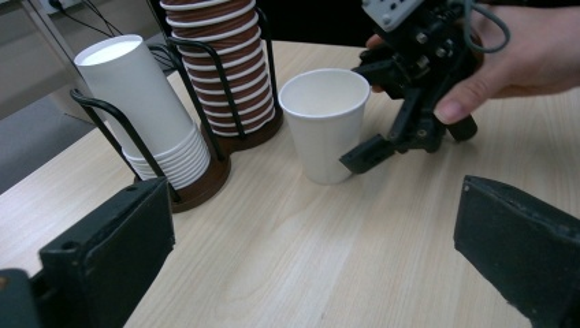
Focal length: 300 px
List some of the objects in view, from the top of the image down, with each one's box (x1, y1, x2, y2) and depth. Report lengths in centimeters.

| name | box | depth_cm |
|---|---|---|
| black wire cup holder | [70, 1, 283, 213] | 31.7 |
| white paper cup | [74, 36, 194, 156] | 22.3 |
| white paper cup | [279, 68, 371, 184] | 28.6 |

